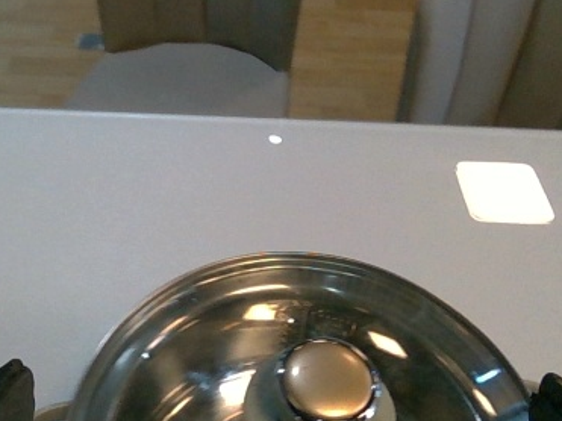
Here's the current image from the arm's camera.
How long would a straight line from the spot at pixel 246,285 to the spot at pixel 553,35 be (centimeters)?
98.9 centimeters

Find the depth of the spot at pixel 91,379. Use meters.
0.312 meters

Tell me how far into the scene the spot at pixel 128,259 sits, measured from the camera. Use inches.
22.2 inches

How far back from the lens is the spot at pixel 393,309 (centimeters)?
37.2 centimeters

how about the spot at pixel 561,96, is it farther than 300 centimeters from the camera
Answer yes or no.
No

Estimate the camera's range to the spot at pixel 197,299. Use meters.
0.357 meters

